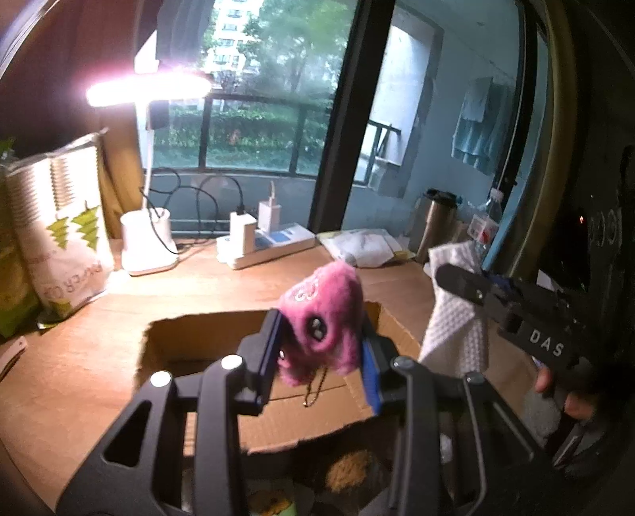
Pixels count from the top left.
<question>How much extra depth does the surface at [304, 116] have over the surface at [470, 410]?</question>
<answer>45.8 centimeters.</answer>
<question>Measured from the camera, is the surface at [471, 313] farther than the surface at [177, 388]? Answer yes or no.</question>
<answer>Yes.</answer>
<question>Please report the distance between the lens and the surface at [193, 76].</question>
<answer>19.2 centimeters.</answer>
